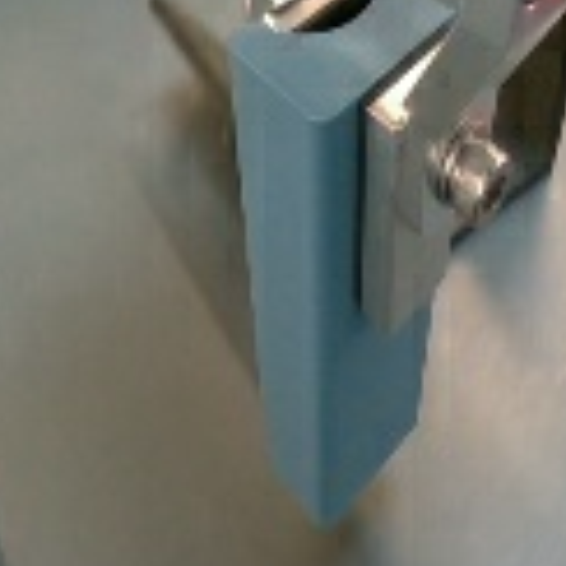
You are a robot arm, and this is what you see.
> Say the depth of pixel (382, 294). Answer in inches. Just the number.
5.5
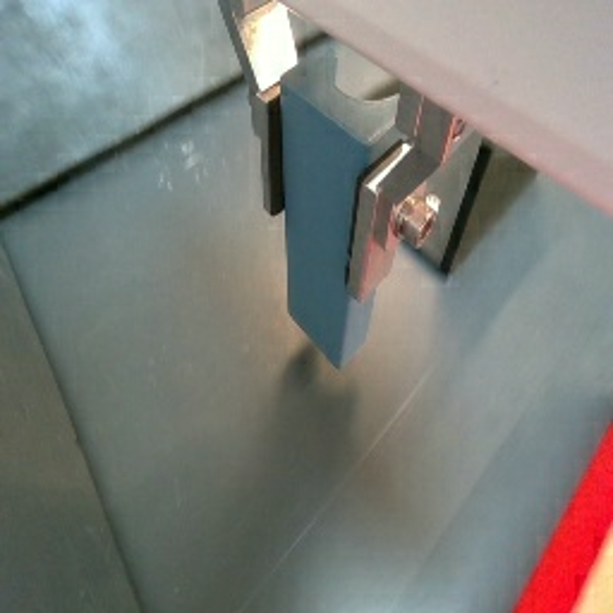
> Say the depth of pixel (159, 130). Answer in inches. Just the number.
12.1
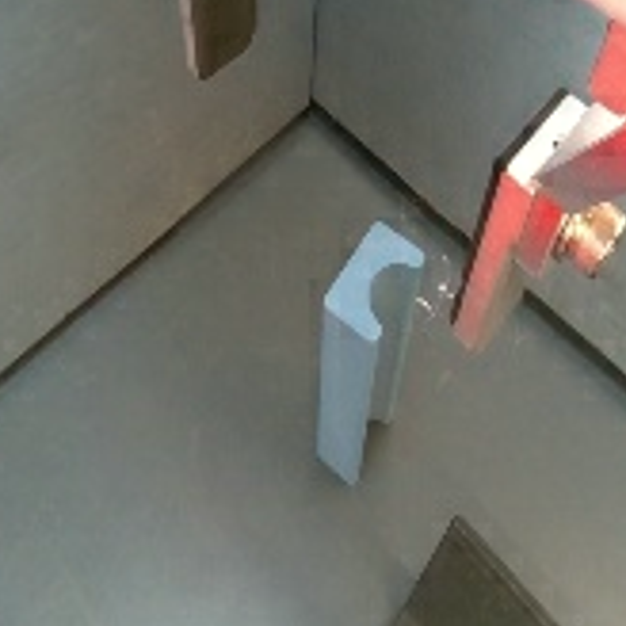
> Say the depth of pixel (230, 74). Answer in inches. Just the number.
14.6
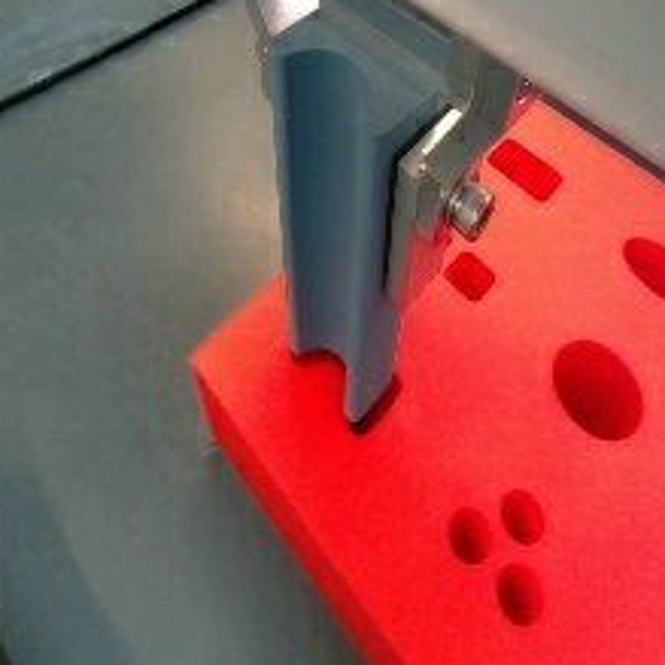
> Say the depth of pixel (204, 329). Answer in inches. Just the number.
10.2
